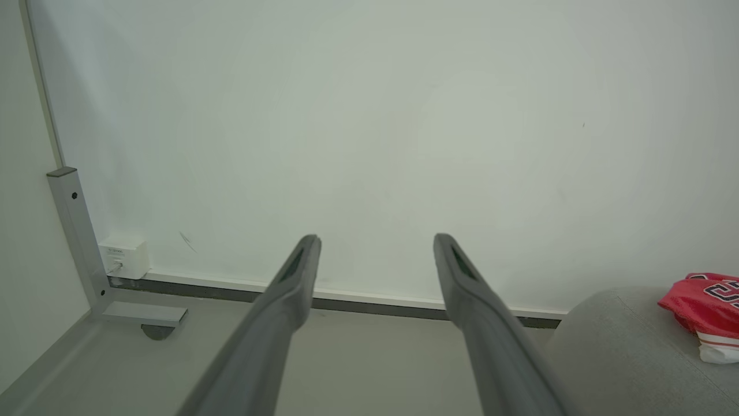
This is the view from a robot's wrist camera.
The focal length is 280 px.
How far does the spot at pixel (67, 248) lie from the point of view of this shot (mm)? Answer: around 486 mm
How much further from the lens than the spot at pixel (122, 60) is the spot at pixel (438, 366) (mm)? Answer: around 183 mm
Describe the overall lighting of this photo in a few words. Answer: Dim, soft and even
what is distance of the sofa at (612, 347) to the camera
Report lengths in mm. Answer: around 466 mm
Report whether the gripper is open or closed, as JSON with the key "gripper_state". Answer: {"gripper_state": "open"}
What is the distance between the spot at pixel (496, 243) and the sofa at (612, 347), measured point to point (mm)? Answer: around 314 mm
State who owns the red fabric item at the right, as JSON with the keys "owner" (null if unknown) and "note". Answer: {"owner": null, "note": "The photo can't tell who owns it."}
